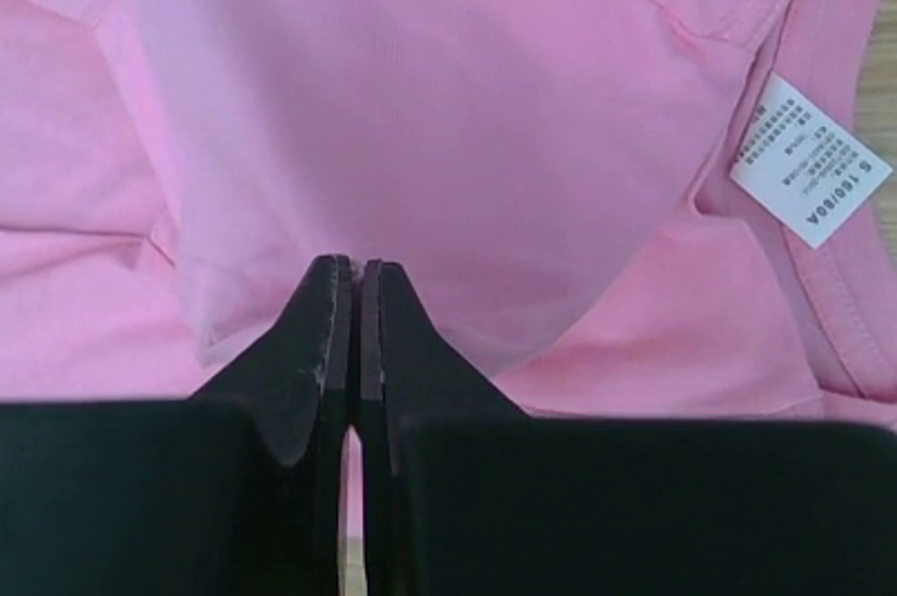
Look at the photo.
**Does the white tag near column 804, row 167 fall inside the right half of the frame?**
yes

**Measuring sideways from the white tag near column 804, row 167, which edge of the frame, left or right, could a ruler reach in the shortest distance?**
right

**Suppose the cloth near column 38, row 76 moved straight down the image without any sideways drift. Would it end up in the left half of the frame?**
yes

**Suppose you stand behind the camera facing the same way. Which shoulder, right or left, is the cloth near column 38, row 76 farther from?**
right

